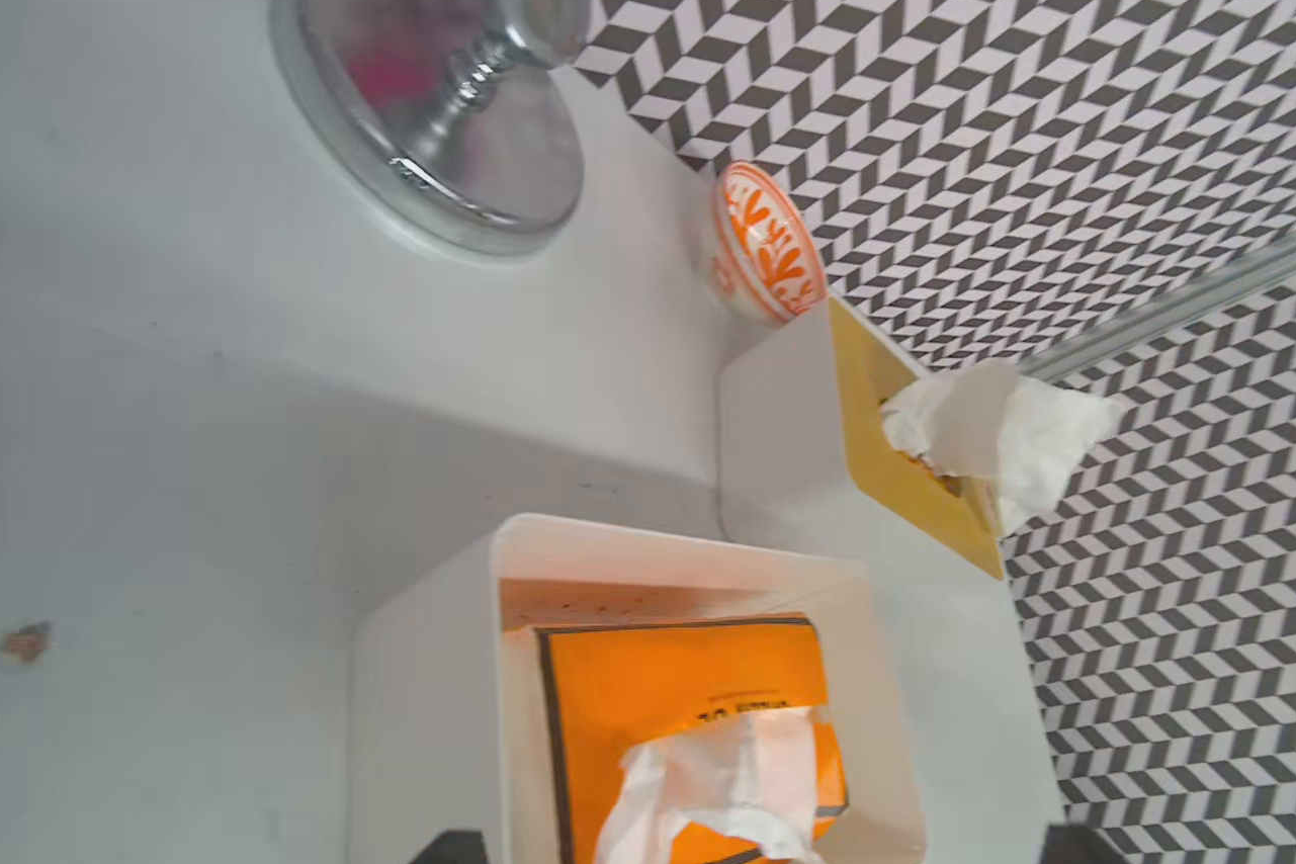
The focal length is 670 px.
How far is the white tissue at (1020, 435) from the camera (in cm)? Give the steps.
Real size ≈ 9.7 cm
Opposite edges: (941, 374), (1071, 474)
Size in pixels = sqrt((1071 - 941)^2 + (474 - 374)^2) = 164 px
Depth = focal length * real size / size in pixels = 670 * 9.7 / 164 = 39.6 cm
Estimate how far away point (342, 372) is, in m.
0.272
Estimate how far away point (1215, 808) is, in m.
0.699
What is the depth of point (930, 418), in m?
0.426
